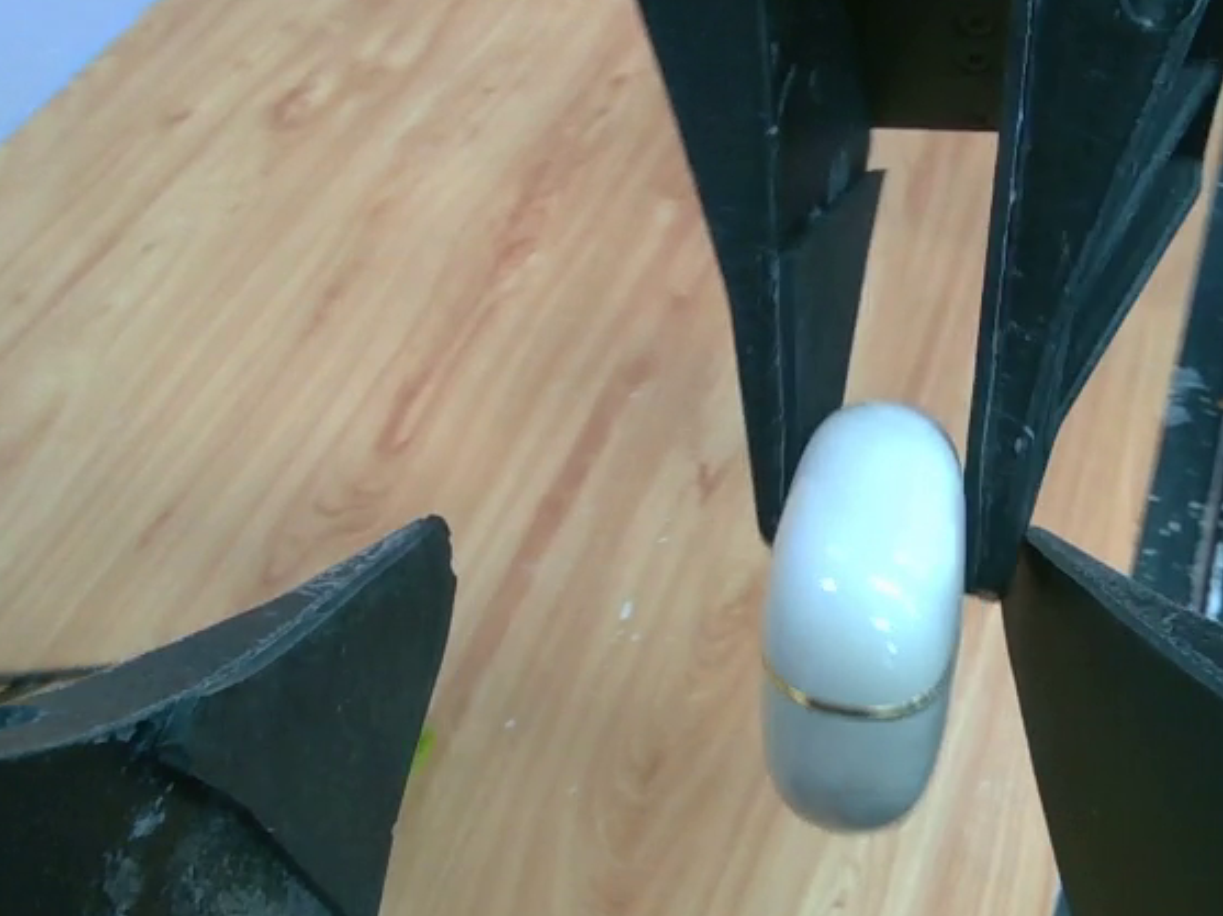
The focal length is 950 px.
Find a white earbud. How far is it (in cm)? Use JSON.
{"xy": [864, 611], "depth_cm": 9.8}
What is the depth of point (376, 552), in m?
0.125
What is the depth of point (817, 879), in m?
0.381
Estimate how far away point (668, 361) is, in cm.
50.3
